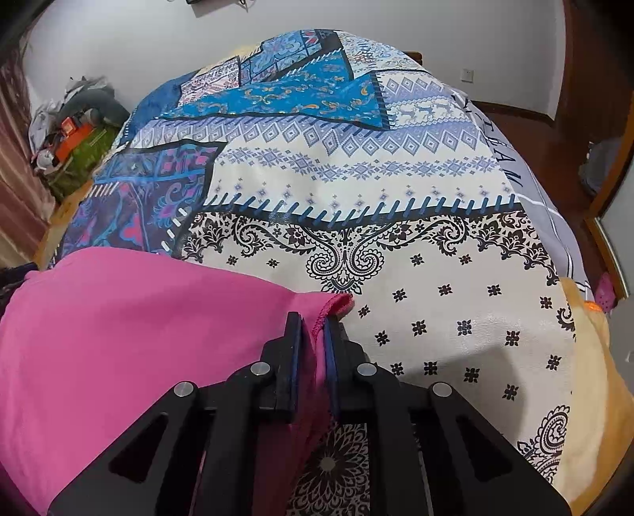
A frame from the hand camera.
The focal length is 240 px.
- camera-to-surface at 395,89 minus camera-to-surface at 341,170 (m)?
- 0.037 metres.
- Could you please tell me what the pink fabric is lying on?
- The pink fabric is lying on the patterned bedding.
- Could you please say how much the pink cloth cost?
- Sorry, I can't tell from the photo.
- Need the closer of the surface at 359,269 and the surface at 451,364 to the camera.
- The surface at 451,364.
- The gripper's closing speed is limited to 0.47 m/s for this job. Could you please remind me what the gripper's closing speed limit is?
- The gripper's closing speed limit is 0.47 m/s.
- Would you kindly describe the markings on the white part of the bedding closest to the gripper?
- It has black paisley-like swirls and small black floral motifs on a white background.
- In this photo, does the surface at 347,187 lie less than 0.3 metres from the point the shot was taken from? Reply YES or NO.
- YES.
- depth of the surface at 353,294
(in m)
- 0.133 metres.
